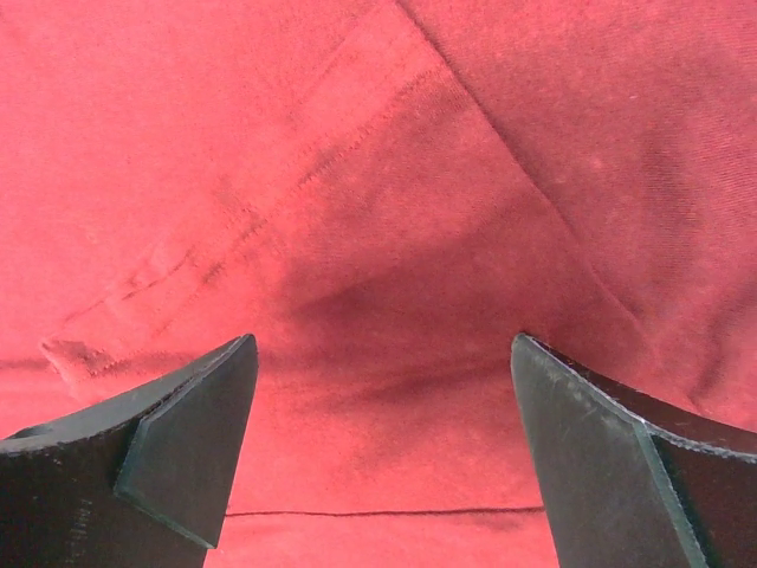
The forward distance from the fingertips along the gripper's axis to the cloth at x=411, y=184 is 3 cm.
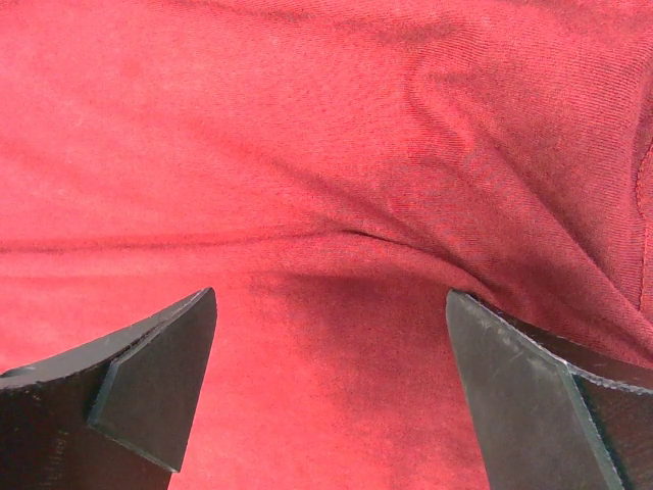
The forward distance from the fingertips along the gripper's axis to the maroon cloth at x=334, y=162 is 5 cm.
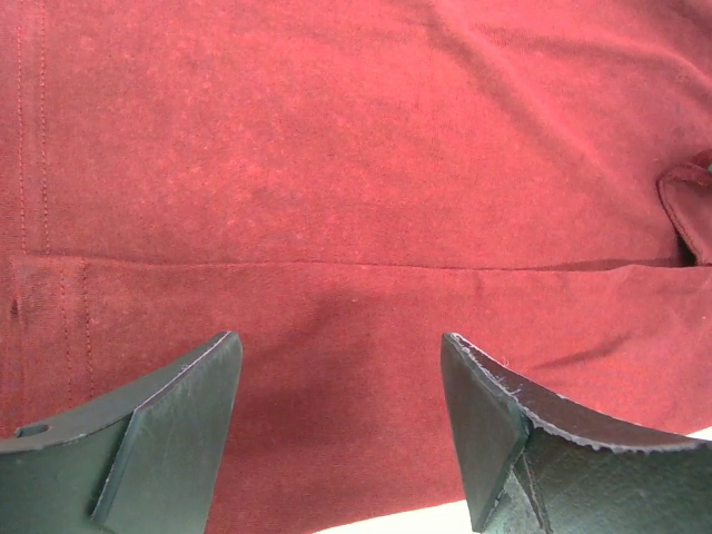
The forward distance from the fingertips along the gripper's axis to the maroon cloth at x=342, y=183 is 8 cm.
